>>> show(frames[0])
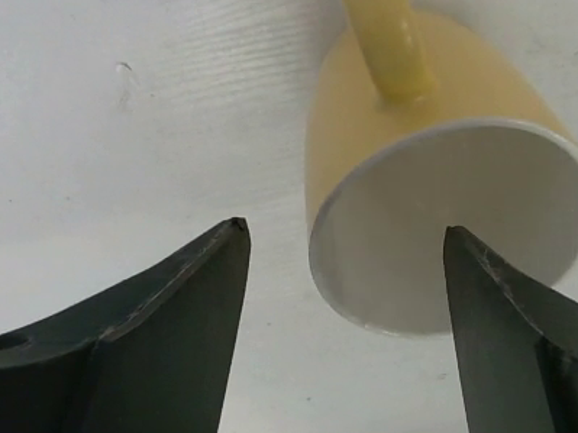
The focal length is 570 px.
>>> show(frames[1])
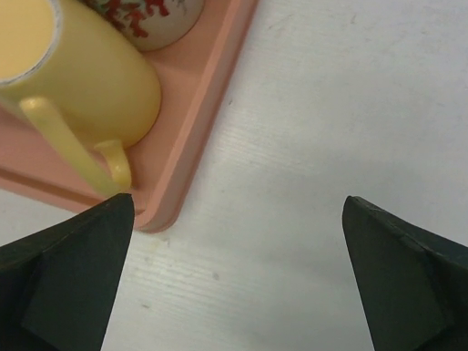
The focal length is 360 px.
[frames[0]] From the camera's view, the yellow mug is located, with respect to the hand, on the right.
